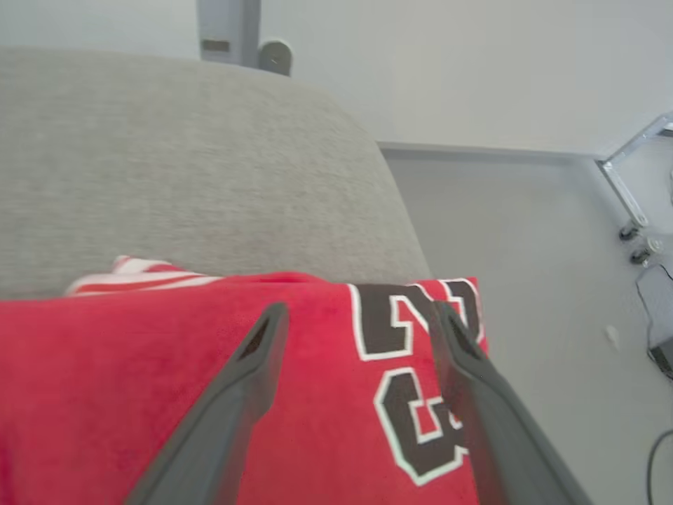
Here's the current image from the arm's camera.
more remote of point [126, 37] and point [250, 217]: point [126, 37]
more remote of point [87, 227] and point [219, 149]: point [219, 149]
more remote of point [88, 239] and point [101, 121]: point [101, 121]
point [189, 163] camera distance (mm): 219
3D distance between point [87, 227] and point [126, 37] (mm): 294
